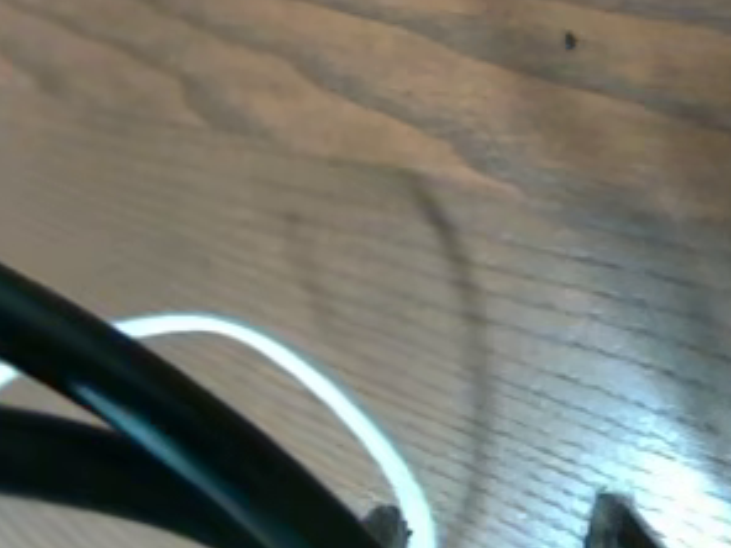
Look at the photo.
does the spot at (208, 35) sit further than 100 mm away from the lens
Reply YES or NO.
YES

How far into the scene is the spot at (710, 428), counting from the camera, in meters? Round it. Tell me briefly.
Measured from the camera, the spot at (710, 428) is 0.13 m away.

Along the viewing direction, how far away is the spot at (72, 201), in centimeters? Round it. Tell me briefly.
Seen from the camera, the spot at (72, 201) lies at a depth of 27 cm.

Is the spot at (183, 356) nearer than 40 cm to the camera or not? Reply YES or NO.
YES

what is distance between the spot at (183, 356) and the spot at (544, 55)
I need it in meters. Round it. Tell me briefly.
The real-world distance between the spot at (183, 356) and the spot at (544, 55) is approximately 0.14 m.

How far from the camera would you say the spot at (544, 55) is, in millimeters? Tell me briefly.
The estimated depth of the spot at (544, 55) from the camera is 144 mm.

